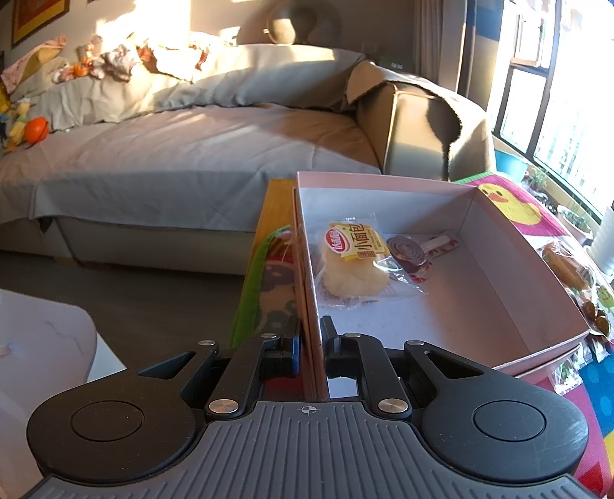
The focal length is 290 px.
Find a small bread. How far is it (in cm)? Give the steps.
Pixel: (355, 278)
Endpoints: (324, 270), (387, 284)
Size in the image = √((387 - 324)² + (284 - 270)²) = 65 px
True size ≈ 4.9 cm
Depth = focal length × true size / size in the image = 290 × 4.9 / 65 = 21.9 cm
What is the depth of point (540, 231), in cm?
34.3
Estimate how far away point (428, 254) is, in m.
0.270
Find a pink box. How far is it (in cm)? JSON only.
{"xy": [493, 305], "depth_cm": 21.4}
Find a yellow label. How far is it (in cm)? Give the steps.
Pixel: (355, 241)
Endpoints: (326, 240), (384, 243)
Size in the image = √((384 - 326)² + (243 - 240)²) = 58 px
True size ≈ 4.6 cm
Depth = focal length × true size / size in the image = 290 × 4.6 / 58 = 23.0 cm
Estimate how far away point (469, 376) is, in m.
0.070
